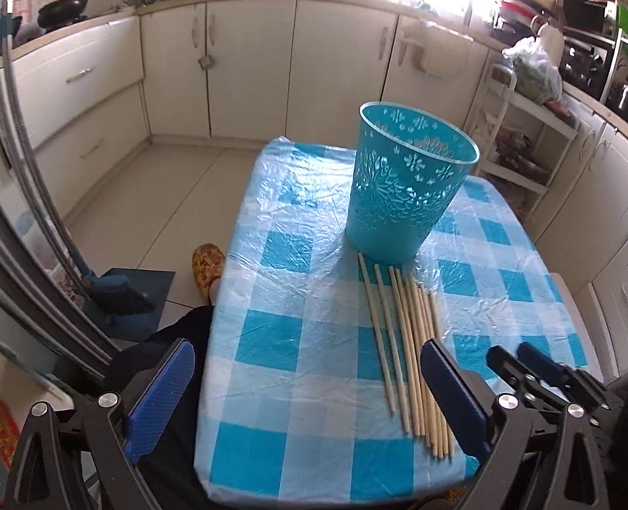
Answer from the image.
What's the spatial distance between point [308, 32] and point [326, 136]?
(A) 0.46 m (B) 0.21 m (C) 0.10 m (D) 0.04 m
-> A
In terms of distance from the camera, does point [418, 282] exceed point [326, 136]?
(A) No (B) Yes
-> A
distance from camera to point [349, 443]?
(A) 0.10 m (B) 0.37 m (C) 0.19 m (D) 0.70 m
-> C
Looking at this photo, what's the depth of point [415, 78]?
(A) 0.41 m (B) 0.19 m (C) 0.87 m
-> C
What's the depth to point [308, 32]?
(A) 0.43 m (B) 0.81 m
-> B
